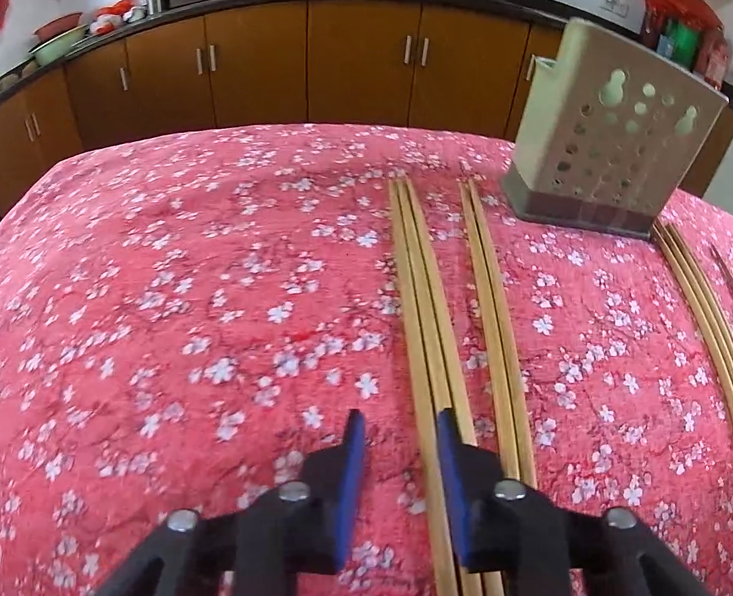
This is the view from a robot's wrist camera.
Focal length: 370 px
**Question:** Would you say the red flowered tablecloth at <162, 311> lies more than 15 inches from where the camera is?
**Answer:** no

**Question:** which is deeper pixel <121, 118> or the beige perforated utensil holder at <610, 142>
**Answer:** pixel <121, 118>

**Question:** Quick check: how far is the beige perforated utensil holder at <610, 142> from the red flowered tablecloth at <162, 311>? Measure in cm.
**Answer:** ~27.2 centimeters

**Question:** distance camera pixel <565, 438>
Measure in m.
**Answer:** ~0.130 meters

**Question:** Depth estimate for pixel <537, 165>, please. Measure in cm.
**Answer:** ~20.5 centimeters

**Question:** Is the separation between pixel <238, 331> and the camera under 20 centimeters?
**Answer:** yes

